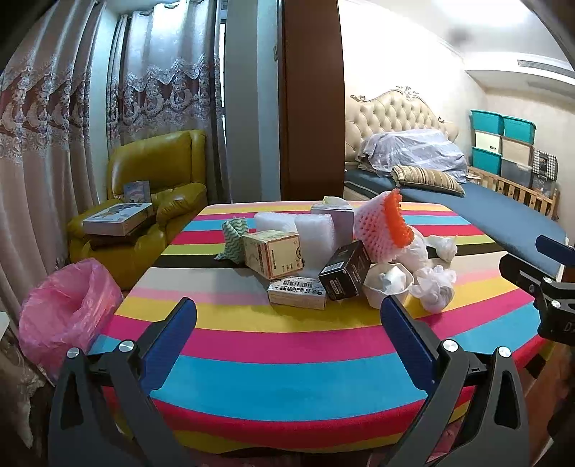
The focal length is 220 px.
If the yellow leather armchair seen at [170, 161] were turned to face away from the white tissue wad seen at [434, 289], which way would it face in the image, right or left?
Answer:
left
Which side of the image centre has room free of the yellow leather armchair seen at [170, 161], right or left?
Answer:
right
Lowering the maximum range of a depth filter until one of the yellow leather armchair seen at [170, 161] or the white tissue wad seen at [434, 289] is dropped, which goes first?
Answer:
the yellow leather armchair
